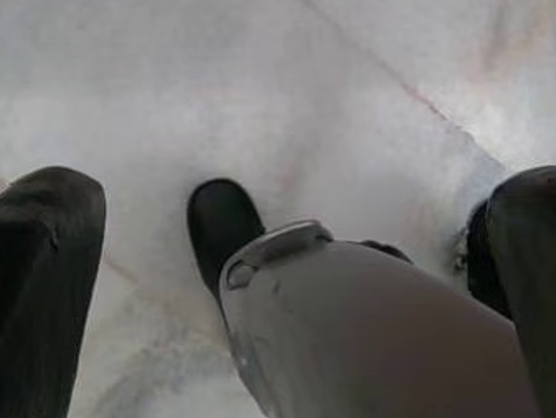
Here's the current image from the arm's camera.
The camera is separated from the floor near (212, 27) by 0.626 m.
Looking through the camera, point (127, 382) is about 0.647 m away.
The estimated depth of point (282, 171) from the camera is 0.651 m.
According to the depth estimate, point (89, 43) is 0.612 m from the camera.
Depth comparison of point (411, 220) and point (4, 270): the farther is point (411, 220).
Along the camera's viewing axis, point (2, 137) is 0.609 m out.
